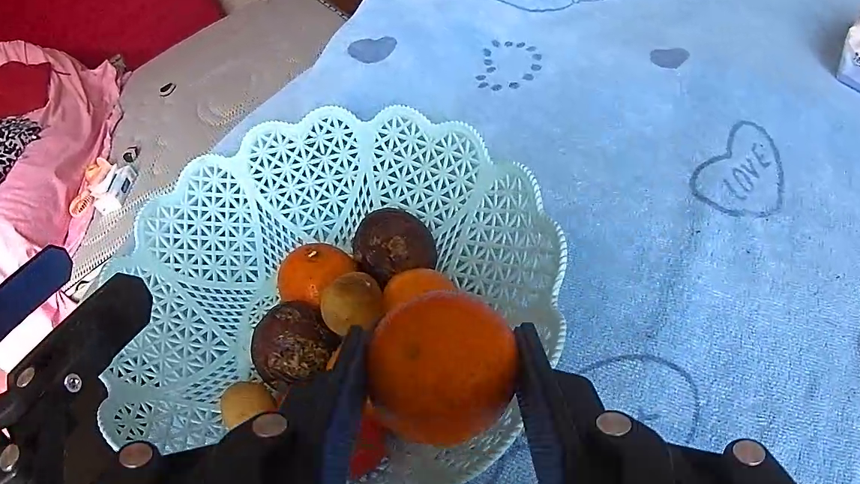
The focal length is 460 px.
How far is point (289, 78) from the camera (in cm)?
126.9
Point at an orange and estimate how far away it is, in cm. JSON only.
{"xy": [442, 366], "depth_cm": 10.0}
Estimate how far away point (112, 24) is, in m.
2.280
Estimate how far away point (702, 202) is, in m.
0.220
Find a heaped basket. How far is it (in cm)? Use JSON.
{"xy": [206, 250], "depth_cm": 23.3}
